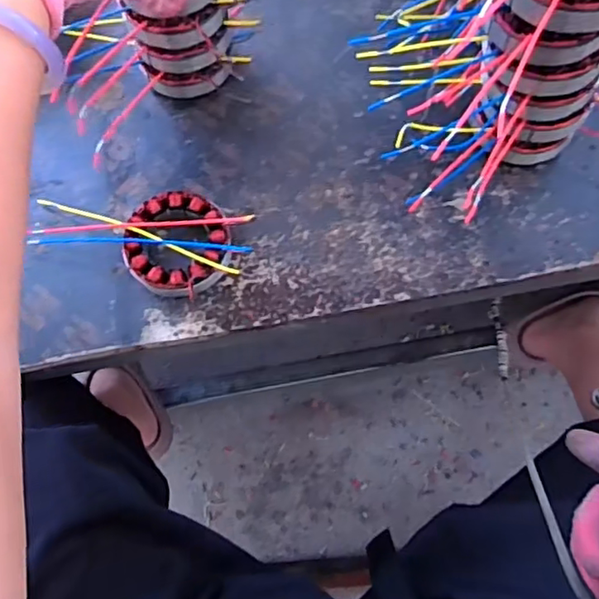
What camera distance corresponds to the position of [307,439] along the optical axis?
1019mm

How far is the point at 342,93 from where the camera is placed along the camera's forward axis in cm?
56.1

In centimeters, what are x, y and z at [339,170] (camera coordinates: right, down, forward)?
(3.6, -11.6, 53.3)

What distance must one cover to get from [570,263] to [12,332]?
424mm

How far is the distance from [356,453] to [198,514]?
0.933 feet

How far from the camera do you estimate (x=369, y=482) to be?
3.223 ft

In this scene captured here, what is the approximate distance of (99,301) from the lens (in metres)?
0.504

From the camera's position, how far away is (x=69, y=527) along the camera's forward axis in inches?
16.98

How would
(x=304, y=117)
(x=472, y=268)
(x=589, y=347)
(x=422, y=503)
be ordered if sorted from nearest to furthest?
(x=472, y=268), (x=304, y=117), (x=589, y=347), (x=422, y=503)

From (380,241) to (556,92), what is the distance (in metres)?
0.174

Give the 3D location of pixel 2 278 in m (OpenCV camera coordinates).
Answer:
(-0.147, -0.010, 0.294)

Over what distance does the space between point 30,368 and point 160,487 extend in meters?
0.201

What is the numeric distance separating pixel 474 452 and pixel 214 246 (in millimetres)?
684

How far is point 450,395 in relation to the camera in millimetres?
1016

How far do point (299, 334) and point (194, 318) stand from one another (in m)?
0.541

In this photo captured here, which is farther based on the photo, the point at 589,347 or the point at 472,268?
the point at 589,347

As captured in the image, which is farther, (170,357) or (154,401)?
(170,357)

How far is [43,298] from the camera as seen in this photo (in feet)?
1.660

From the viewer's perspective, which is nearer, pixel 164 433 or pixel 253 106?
pixel 253 106

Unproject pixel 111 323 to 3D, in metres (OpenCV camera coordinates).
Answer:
(-0.156, 0.020, 0.494)

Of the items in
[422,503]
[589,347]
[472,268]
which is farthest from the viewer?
[422,503]

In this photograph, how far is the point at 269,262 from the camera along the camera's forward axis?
509 millimetres

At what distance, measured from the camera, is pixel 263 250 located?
512 mm
